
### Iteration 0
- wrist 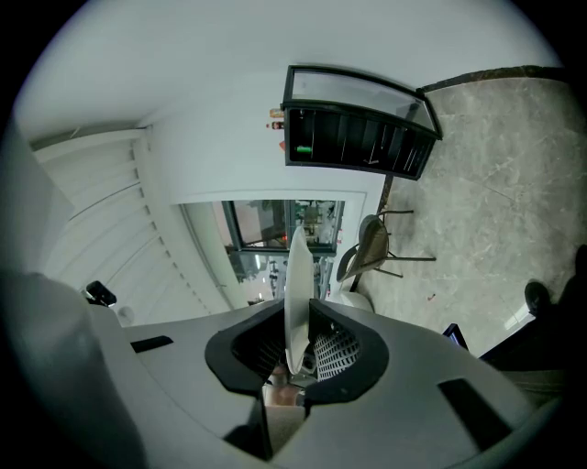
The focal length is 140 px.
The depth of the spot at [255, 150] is 1.05m.

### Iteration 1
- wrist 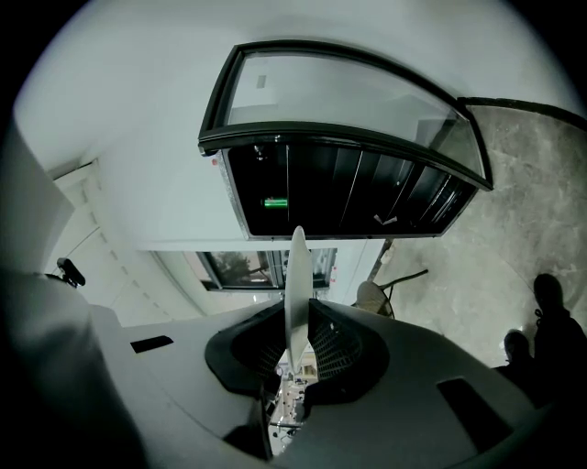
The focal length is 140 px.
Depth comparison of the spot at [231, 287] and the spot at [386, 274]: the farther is the spot at [231, 287].
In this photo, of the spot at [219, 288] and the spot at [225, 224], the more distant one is the spot at [219, 288].
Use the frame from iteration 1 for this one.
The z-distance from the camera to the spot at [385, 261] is 1.10m.
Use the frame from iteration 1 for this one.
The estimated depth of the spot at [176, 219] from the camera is 0.78m.
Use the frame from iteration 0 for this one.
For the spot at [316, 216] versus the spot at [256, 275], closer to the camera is the spot at [316, 216].
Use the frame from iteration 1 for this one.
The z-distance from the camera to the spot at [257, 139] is 0.23m.
